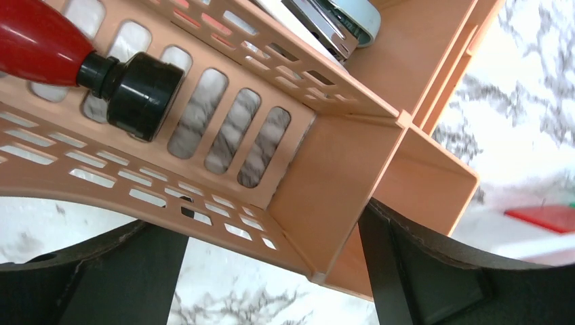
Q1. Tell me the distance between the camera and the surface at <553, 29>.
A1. It's 11.1 inches away.

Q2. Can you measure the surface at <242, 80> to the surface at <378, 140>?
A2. Estimated: 3.7 inches.

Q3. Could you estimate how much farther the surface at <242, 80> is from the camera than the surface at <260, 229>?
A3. 1.1 inches.

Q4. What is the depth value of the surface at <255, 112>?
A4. 7.6 inches.

